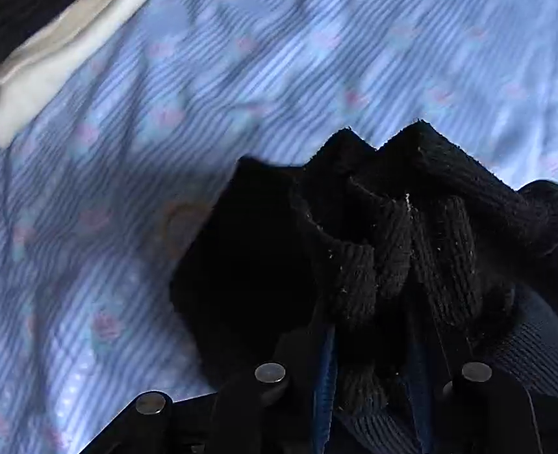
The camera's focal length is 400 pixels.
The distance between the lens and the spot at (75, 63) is eleven inches.
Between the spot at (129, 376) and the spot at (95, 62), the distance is ten inches.
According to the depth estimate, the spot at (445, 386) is three inches from the camera.
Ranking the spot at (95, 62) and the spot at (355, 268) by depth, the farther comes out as the spot at (95, 62).
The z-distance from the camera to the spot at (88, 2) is eleven inches.
